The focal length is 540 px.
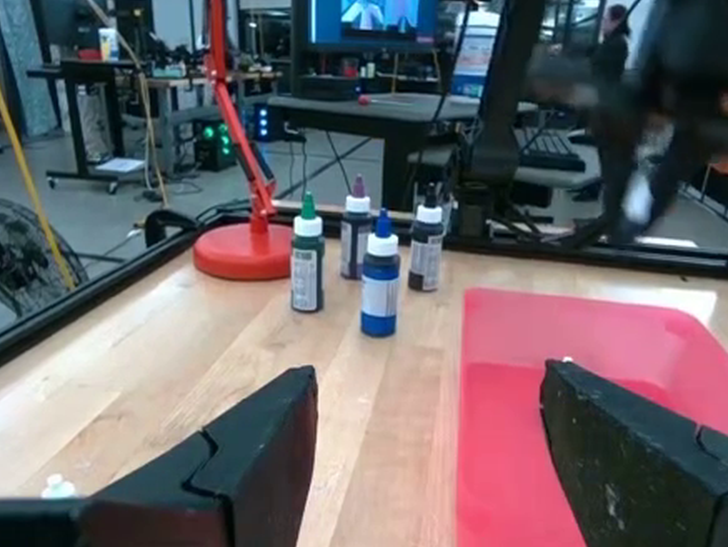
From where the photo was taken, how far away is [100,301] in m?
0.56

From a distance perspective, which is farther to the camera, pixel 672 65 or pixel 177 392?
pixel 177 392

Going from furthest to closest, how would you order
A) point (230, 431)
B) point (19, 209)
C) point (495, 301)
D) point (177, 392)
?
point (19, 209), point (495, 301), point (177, 392), point (230, 431)

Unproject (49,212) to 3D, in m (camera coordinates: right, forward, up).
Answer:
(-1.760, 3.041, 0.339)

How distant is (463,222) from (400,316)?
250 millimetres

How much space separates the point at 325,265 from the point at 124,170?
127.51 inches

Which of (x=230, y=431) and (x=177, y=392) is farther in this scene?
(x=177, y=392)

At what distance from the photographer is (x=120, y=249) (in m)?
2.58

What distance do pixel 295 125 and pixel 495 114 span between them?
27.92 inches

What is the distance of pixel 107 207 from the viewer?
3.17 m

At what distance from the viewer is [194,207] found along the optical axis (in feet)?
10.26

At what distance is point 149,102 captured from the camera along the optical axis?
3418mm

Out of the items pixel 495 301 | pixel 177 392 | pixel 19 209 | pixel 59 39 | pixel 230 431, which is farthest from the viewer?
pixel 59 39

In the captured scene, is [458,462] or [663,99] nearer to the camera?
[663,99]

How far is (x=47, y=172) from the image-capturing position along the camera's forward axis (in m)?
3.57

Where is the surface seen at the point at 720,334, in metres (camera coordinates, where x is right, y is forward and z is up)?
(0.378, 0.558, -0.064)

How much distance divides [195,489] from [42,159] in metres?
4.39

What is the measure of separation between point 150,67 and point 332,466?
378.6cm

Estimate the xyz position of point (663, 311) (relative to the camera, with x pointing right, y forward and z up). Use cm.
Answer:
(24.4, 43.0, -3.1)

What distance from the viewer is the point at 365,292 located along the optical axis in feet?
1.69

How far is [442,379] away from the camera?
0.46 meters

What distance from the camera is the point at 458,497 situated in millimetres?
332

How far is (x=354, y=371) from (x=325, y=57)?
0.96 meters
